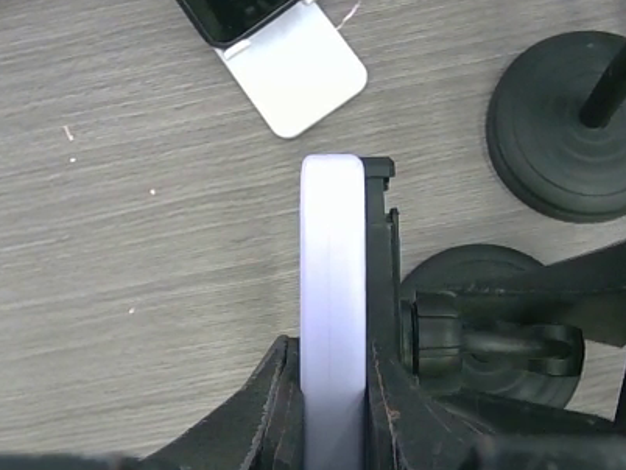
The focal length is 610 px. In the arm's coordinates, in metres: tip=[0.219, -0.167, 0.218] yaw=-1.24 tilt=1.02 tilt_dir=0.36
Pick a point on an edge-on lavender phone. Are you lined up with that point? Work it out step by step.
Edge-on lavender phone: pixel (332, 263)
Going straight down, the gripper lands at: (333, 356)
Gap right in the image ≈ 0.003 m
Gap up in the image ≈ 0.017 m
Image right, in the arm's axes = (cos(yaw), sin(yaw)) = (cos(-1.24), sin(-1.24)) = (0.325, -0.946)
Image up, in the arm's axes = (-sin(yaw), cos(yaw)) = (0.946, 0.325)
Move = gap right × image right + gap up × image up = 0.003 × (0.325, -0.946) + 0.017 × (0.946, 0.325) = (0.017, 0.003) m
Target = tip + move = (0.219, -0.167) + (0.017, 0.003) = (0.236, -0.164) m
Length of the move = √(0.017² + 0.003²) = 0.017 m
Lined up (within 0.02 m)? 0.017 < 0.02, so yes
